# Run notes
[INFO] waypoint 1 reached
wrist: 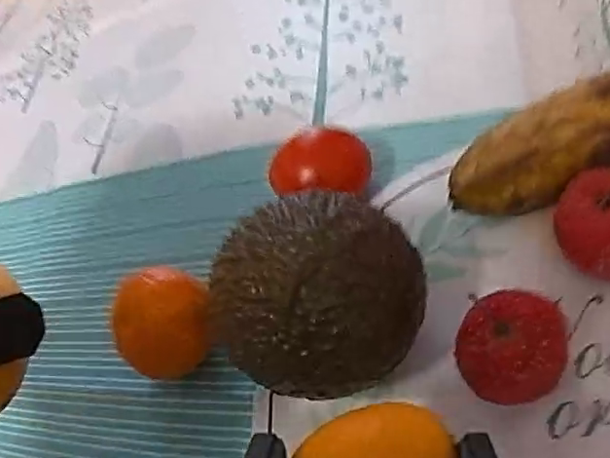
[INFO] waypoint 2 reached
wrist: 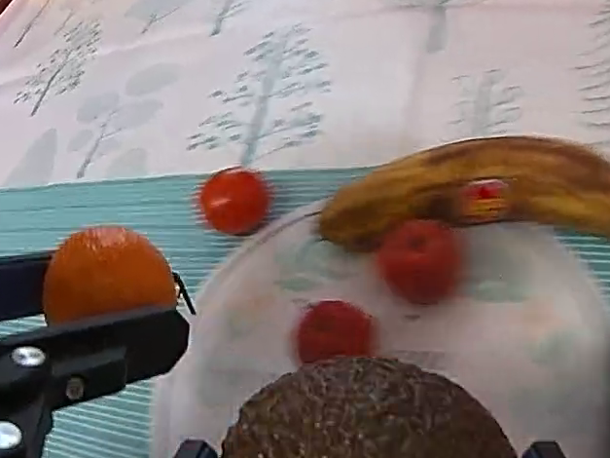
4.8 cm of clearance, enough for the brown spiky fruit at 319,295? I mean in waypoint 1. Nope
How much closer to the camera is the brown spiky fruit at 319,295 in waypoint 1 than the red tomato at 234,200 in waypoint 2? 13.0 cm
